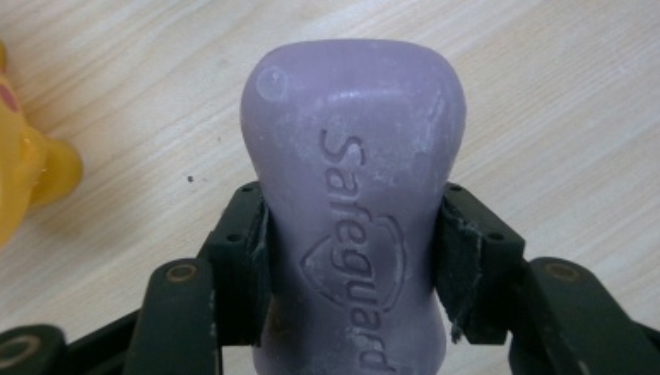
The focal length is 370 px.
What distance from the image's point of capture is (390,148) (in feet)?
0.228

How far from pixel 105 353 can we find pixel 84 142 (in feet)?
0.452

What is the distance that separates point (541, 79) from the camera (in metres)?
0.185

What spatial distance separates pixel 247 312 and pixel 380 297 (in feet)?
0.089

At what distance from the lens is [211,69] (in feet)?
0.560

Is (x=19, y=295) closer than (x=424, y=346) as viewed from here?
No

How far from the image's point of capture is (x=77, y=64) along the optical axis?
166 millimetres

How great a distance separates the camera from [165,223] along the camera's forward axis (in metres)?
0.169

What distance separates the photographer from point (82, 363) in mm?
59

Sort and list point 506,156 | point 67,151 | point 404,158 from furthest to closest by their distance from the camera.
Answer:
point 506,156, point 67,151, point 404,158

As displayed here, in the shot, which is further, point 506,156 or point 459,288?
point 506,156

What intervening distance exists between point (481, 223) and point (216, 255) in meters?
0.053

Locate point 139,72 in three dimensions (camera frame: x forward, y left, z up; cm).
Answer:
(16.8, 8.9, 5.3)

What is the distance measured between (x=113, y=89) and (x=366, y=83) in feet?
0.485

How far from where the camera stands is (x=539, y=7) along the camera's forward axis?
0.607 ft

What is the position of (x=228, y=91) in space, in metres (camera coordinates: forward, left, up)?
(0.171, 0.048, 0.045)

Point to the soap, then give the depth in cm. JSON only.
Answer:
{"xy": [353, 199], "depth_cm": 7.2}

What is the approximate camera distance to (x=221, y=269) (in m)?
0.070
